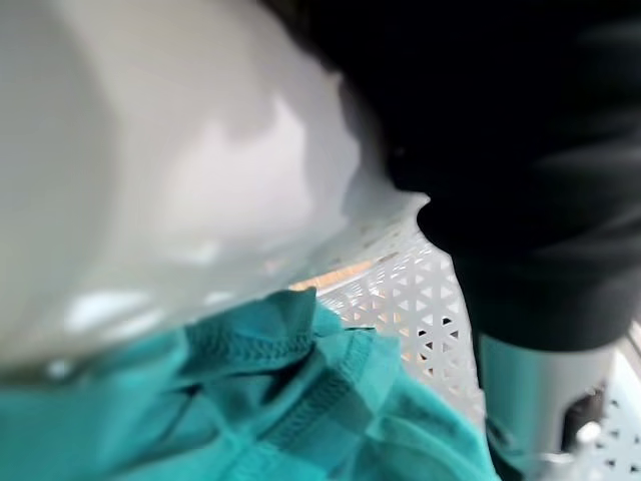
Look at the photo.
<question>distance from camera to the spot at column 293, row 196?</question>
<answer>~6.3 centimetres</answer>
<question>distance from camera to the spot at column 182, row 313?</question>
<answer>~7.0 centimetres</answer>
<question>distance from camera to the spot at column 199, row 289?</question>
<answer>~6.7 centimetres</answer>
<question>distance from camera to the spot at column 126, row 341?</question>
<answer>~6.3 centimetres</answer>
